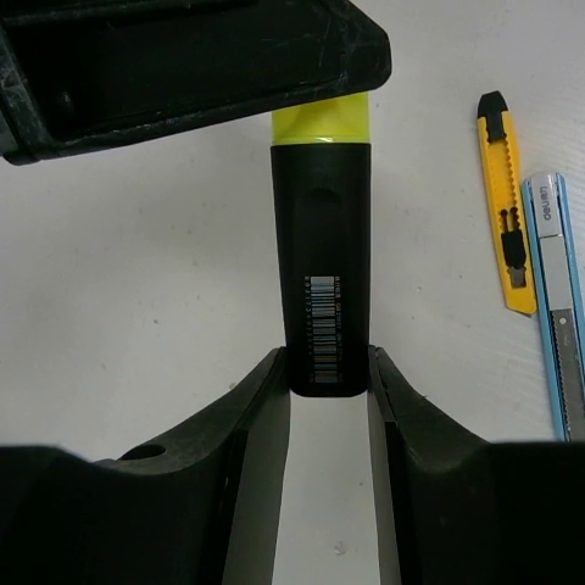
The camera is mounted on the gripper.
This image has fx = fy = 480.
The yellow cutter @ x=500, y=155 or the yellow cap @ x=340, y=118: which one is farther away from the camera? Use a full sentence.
When the yellow cutter @ x=500, y=155 and the yellow cap @ x=340, y=118 are compared by camera distance, the farther is the yellow cutter.
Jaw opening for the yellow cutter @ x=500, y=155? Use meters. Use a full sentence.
The physical width of the yellow cutter @ x=500, y=155 comes out to 0.014 m.
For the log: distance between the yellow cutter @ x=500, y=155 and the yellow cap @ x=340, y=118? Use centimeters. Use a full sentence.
A straight line from the yellow cutter @ x=500, y=155 to the yellow cap @ x=340, y=118 would be 12.6 cm long.
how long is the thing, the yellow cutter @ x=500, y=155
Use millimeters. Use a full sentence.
The maximum extent of the yellow cutter @ x=500, y=155 is roughly 101 mm.
